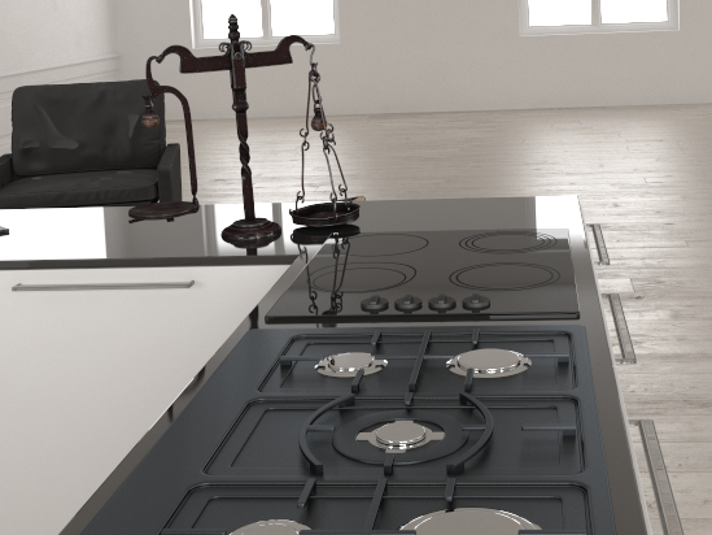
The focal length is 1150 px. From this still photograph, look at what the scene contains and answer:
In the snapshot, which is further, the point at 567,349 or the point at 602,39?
the point at 602,39

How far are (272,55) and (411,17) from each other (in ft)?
34.7

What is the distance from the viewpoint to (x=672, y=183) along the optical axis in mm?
7769

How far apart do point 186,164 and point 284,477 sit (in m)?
8.77

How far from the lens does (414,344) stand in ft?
5.65

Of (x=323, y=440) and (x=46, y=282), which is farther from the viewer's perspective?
(x=46, y=282)

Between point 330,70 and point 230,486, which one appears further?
point 330,70

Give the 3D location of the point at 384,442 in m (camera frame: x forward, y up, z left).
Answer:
(1.37, -0.20, -0.03)

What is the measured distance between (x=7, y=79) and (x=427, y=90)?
15.2ft

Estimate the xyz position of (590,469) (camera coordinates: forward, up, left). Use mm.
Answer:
(1253, -212, -250)

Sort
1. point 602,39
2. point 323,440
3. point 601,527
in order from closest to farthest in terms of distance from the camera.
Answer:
1. point 601,527
2. point 323,440
3. point 602,39

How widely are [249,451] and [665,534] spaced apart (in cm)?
47

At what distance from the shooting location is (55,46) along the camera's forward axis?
38.3 ft

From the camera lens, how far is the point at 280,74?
1315cm

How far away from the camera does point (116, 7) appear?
43.5 feet

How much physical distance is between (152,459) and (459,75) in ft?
38.7

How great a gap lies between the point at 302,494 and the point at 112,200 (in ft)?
15.3

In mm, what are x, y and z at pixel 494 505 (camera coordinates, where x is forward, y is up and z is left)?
(1198, -236, -141)

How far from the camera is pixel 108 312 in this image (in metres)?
2.43

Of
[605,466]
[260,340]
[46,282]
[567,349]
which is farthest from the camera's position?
[46,282]

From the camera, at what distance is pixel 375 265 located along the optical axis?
2.19 m

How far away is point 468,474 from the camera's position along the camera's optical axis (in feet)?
4.17

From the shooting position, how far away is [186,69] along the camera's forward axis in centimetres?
245
